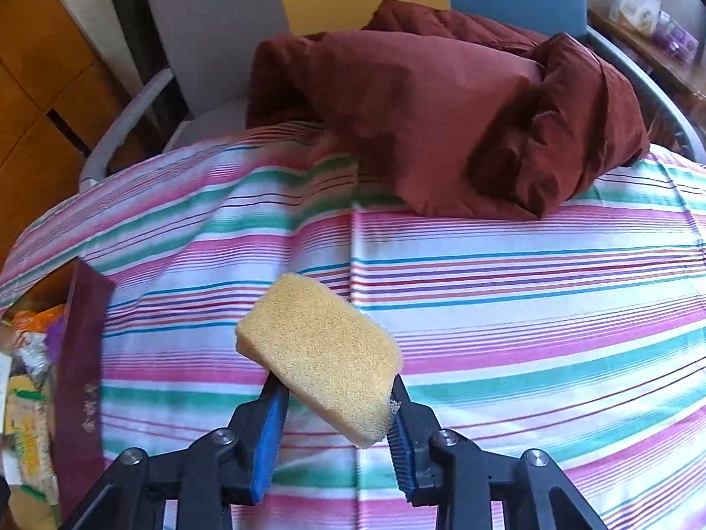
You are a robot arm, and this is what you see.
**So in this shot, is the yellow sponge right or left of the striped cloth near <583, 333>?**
left

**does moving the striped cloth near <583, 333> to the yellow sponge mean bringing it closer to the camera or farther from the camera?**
closer

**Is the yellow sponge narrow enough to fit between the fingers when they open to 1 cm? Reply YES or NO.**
NO

